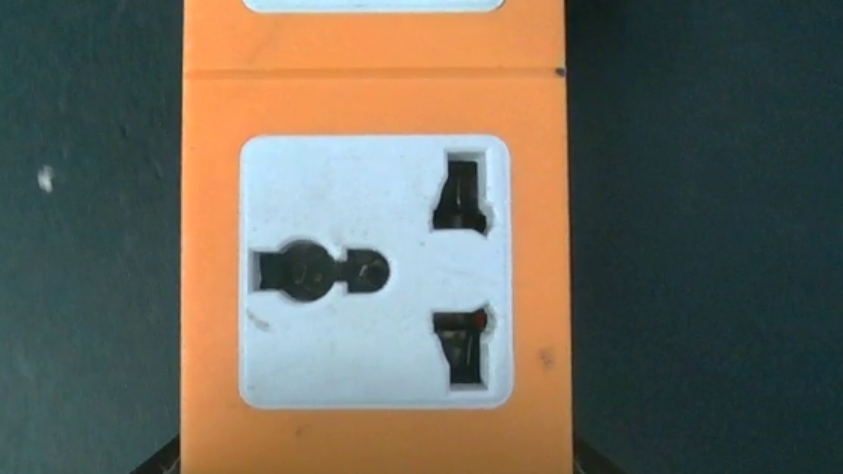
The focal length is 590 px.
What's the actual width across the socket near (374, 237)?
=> 34 millimetres
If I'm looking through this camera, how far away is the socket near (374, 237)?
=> 74 millimetres
